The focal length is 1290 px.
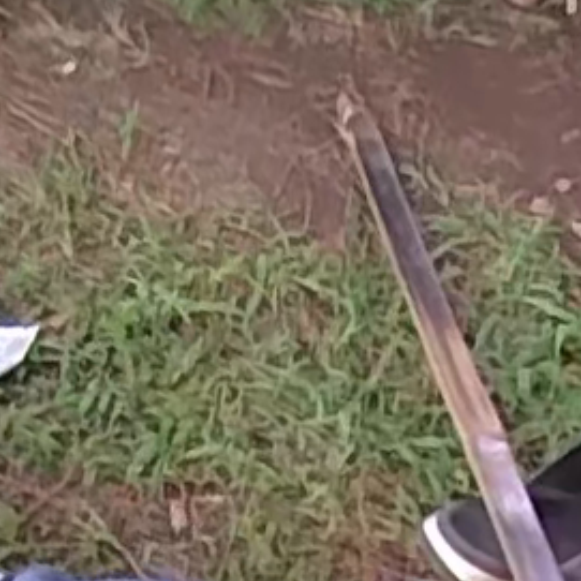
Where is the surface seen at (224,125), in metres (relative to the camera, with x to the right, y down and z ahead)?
(-0.067, -0.166, 1.306)

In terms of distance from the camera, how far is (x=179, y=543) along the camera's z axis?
867 mm

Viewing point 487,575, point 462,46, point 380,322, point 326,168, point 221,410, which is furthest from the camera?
point 462,46

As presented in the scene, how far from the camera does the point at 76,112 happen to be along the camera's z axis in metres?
1.305

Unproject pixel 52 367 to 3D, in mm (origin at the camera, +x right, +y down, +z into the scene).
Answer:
(-189, 61, 1011)

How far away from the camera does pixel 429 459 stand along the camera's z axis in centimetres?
99.6

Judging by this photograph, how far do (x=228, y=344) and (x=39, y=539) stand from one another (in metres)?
0.280

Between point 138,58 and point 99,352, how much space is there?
0.492 meters

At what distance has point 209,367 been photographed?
3.419 feet

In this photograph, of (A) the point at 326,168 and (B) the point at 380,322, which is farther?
(A) the point at 326,168

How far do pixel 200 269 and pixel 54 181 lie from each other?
0.574ft

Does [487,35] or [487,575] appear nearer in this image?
[487,575]

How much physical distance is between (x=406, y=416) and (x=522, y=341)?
0.160m

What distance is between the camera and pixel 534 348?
1158 millimetres

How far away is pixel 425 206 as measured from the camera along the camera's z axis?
126.0 cm

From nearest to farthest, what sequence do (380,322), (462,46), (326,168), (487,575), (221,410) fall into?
1. (487,575)
2. (221,410)
3. (380,322)
4. (326,168)
5. (462,46)

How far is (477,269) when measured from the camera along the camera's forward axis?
1.218 m

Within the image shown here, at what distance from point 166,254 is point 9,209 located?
154mm

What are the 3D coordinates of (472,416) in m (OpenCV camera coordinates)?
(0.133, 0.093, 0.951)

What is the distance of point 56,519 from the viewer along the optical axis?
0.867 m

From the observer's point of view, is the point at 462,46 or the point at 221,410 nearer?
the point at 221,410

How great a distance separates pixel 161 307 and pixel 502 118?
0.516 m

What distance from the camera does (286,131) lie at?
1.316 m
